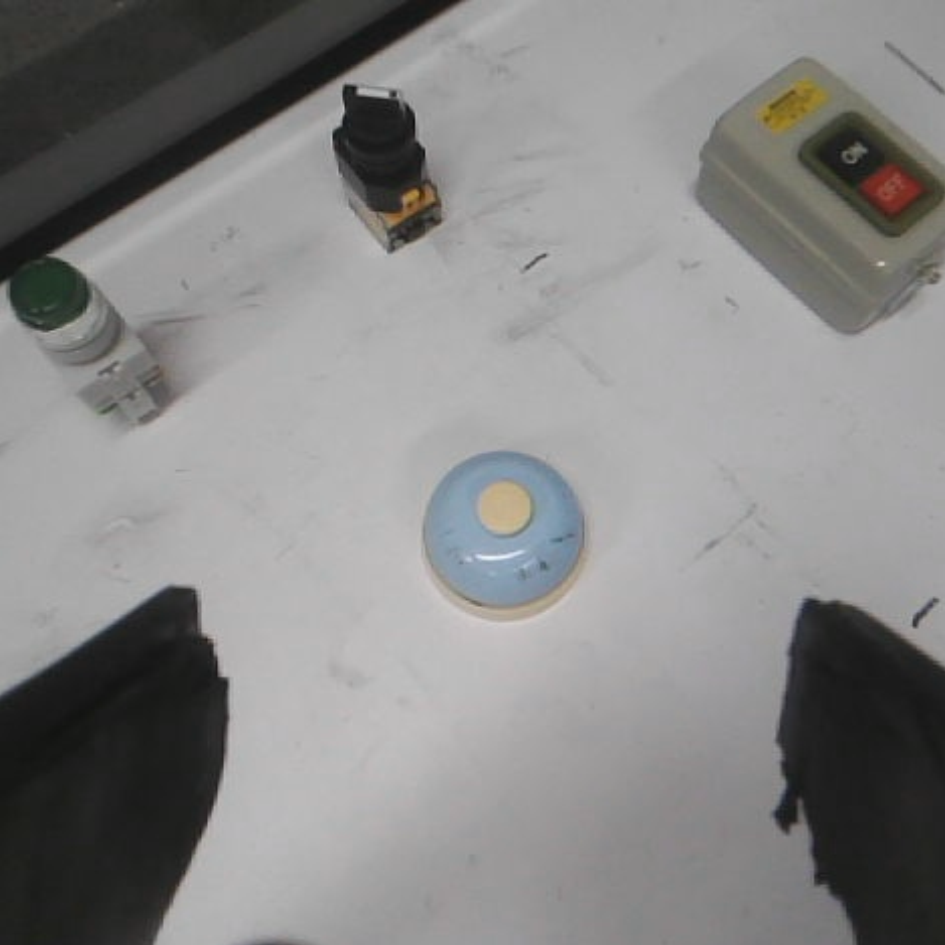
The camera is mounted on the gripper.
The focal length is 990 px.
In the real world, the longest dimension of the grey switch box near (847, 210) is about 104 millimetres.
